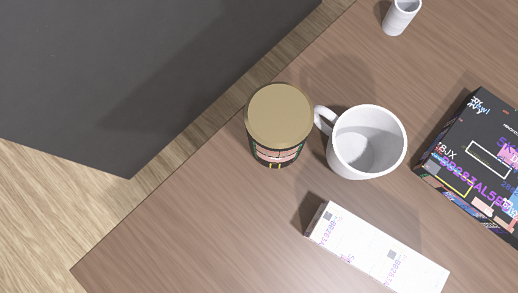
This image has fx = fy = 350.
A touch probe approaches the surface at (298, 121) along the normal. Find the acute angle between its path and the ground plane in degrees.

Approximately 90 deg

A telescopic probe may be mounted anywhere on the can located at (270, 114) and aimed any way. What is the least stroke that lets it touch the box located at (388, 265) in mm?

Approximately 60 mm

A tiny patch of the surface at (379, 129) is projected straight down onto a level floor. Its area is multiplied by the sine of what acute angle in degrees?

Approximately 5 deg

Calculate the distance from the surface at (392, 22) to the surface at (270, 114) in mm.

Approximately 240 mm

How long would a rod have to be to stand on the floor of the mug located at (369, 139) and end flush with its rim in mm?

Approximately 76 mm

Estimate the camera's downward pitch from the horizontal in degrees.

Approximately 77 deg

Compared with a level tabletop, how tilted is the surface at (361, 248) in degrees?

Approximately 0 deg

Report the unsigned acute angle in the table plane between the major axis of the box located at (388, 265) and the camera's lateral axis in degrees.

Approximately 31 deg

